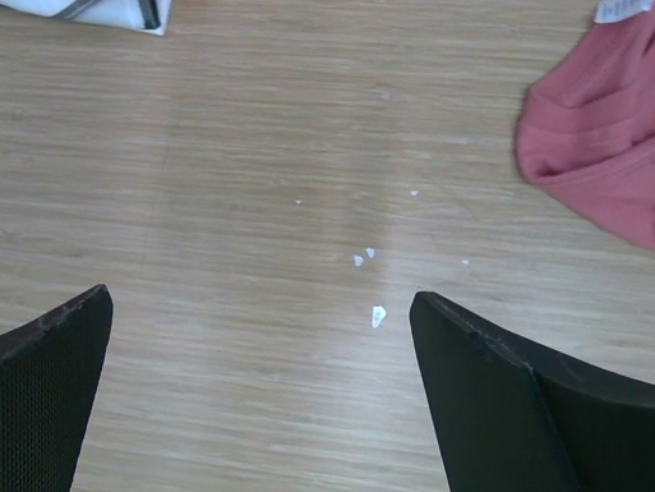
How far am I from the small white scrap at pixel (379, 313), measured at the fingertips?
[A] 6.0 inches
[B] 8.7 inches
[B]
How far ahead along the tool axis is the pink cloth at pixel (600, 130) from the TCP?
[A] 3.6 inches
[B] 13.2 inches
[C] 6.9 inches
[D] 1.9 inches
[C]
what sideways move puts the gripper in line with the pink cloth at pixel (600, 130)?
[A] 8.4 inches to the right
[B] 8.4 inches to the left
[A]
